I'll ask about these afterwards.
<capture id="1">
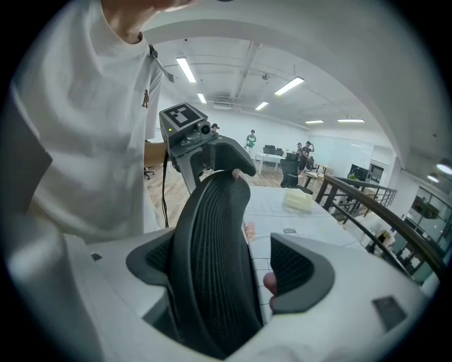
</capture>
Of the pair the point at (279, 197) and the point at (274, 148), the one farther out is the point at (274, 148).
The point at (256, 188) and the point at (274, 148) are 525.1 cm apart.
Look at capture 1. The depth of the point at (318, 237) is 47.0 cm.
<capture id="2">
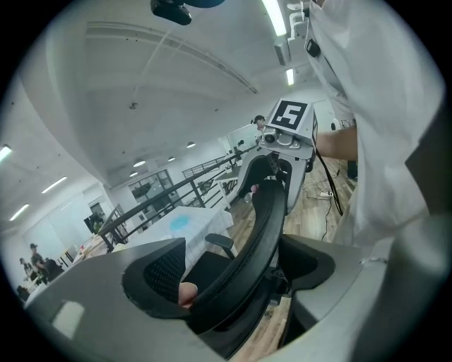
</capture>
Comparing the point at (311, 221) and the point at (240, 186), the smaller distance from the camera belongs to the point at (240, 186).
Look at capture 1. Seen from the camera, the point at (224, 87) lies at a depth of 360.5 cm.
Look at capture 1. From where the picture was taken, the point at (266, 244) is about 45.2 cm away.
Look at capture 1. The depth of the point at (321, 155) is 439.0 cm.
